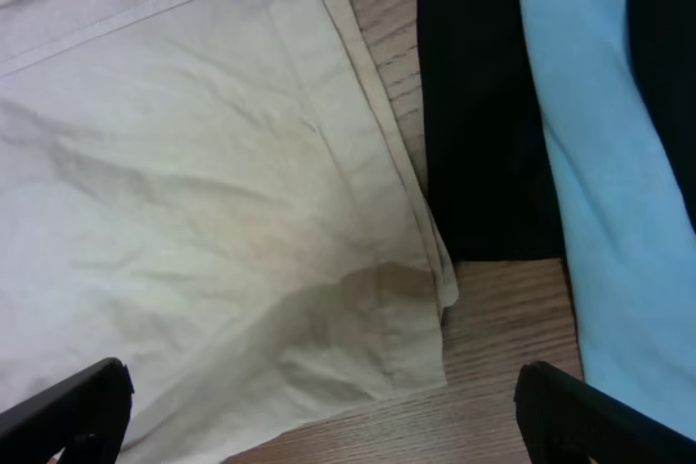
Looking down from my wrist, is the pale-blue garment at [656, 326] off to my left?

No.

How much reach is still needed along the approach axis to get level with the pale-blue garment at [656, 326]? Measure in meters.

Around 0.092 m to go.

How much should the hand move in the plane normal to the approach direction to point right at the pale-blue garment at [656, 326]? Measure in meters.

You'd move 0.161 m to the right and 0.054 m down.

